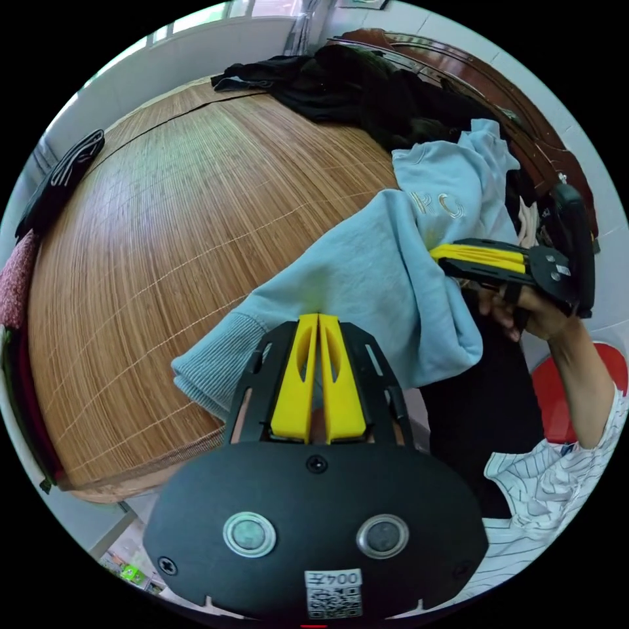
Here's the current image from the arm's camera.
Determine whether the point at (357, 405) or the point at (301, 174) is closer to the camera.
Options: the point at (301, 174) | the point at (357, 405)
the point at (357, 405)
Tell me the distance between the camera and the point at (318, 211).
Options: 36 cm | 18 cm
18 cm
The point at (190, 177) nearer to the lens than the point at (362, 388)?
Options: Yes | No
No
